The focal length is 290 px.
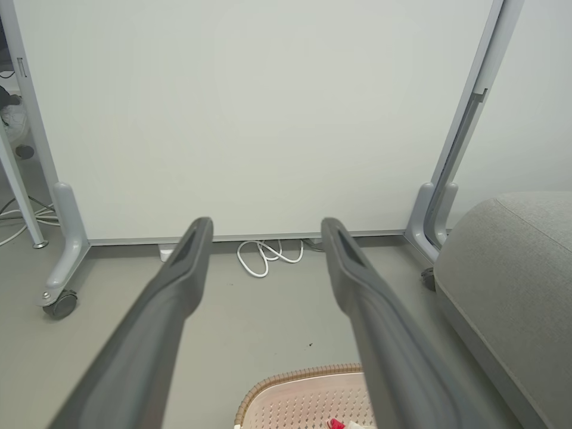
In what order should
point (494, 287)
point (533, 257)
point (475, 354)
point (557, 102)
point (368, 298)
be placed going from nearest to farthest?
point (368, 298) < point (533, 257) < point (494, 287) < point (475, 354) < point (557, 102)

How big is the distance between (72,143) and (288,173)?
0.50 meters

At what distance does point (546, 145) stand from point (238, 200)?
89.5 centimetres

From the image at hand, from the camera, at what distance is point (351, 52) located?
0.62 meters

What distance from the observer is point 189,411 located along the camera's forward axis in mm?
503

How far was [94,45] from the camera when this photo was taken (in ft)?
1.72

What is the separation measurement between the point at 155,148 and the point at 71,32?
0.26m

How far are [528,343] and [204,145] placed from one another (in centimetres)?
70.1

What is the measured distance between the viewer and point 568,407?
0.39m

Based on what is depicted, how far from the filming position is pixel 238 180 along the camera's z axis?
28.73 inches

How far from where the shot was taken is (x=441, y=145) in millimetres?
782

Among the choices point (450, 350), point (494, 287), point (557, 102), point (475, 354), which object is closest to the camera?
point (494, 287)

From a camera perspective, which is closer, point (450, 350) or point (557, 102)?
point (450, 350)

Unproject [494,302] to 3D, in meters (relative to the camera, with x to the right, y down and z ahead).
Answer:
(0.365, 0.154, 0.517)

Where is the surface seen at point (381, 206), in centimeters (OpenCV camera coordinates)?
(27.8, -2.4, 85.7)

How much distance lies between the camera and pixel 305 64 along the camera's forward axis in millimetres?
612

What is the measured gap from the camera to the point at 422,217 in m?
0.90

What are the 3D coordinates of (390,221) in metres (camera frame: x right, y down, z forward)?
(0.316, 0.022, 0.895)

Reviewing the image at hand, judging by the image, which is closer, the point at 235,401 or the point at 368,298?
the point at 368,298

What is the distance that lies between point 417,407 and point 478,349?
2.160 feet

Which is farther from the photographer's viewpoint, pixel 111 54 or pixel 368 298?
pixel 111 54

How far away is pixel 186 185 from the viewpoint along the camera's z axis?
71.2 cm

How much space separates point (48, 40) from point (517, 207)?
922mm
